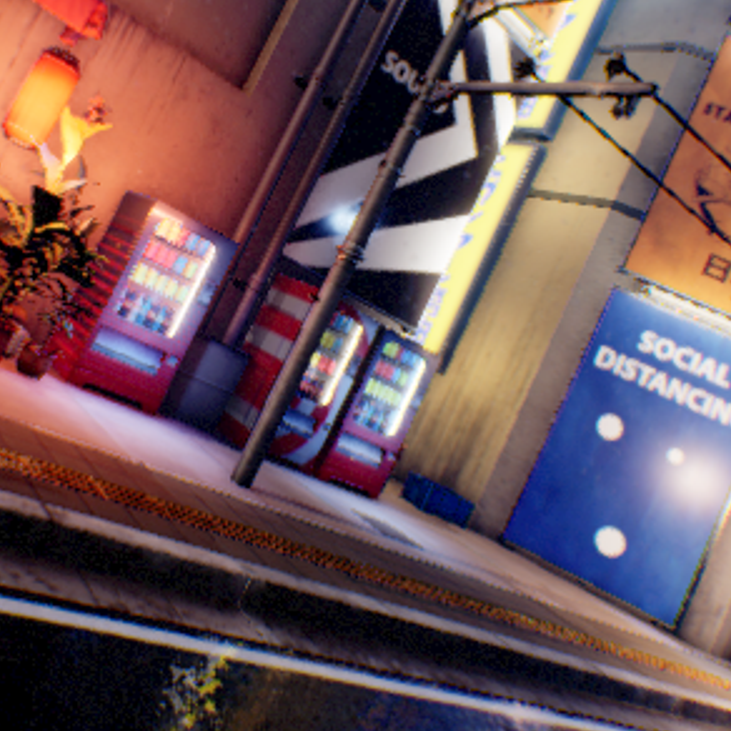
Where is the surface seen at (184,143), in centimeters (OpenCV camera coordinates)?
(-209, -254, 873)

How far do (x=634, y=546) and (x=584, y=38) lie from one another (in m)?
8.81

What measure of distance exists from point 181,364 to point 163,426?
3.22 feet

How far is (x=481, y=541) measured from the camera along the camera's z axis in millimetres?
12650

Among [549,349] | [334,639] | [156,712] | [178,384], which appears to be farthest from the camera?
[549,349]

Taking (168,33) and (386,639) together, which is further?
(168,33)

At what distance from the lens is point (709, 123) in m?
13.5

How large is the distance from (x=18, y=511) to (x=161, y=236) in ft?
15.1

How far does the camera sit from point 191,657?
4136mm

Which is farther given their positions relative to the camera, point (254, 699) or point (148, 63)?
point (148, 63)

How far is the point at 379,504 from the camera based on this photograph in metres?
11.0

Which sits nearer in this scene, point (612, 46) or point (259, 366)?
point (259, 366)

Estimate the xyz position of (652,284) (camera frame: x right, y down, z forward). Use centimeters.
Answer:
(454, -142, 1371)

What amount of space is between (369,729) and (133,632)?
134 centimetres

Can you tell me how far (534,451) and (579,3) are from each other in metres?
8.51

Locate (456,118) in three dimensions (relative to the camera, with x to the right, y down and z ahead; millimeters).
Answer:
(1229, -3420, 10902)

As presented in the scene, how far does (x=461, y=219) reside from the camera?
11489 millimetres

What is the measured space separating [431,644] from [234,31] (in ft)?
22.3

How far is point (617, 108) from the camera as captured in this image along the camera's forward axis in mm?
6060

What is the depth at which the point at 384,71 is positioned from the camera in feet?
32.6

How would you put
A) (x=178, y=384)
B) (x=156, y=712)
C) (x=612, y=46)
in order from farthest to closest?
(x=612, y=46)
(x=178, y=384)
(x=156, y=712)

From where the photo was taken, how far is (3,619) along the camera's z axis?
11.3ft

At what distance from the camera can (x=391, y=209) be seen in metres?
10.7
